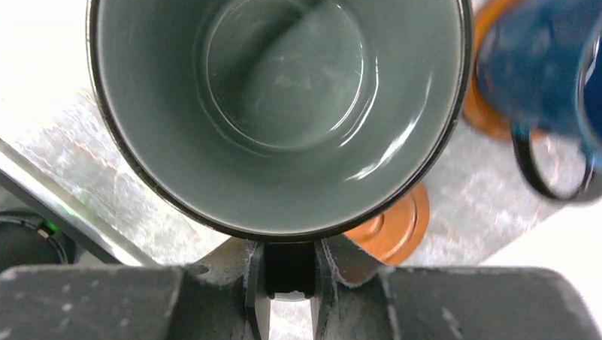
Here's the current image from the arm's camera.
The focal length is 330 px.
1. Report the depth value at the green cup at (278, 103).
12.3 cm
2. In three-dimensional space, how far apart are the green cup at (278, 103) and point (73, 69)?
16.6 cm
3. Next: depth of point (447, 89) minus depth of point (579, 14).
-6.4 cm
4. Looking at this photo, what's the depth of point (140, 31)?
8.4 cm
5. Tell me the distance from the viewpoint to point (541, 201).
27.0 cm
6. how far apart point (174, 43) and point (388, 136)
7.2 cm
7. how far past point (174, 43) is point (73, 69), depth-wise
10.5 cm
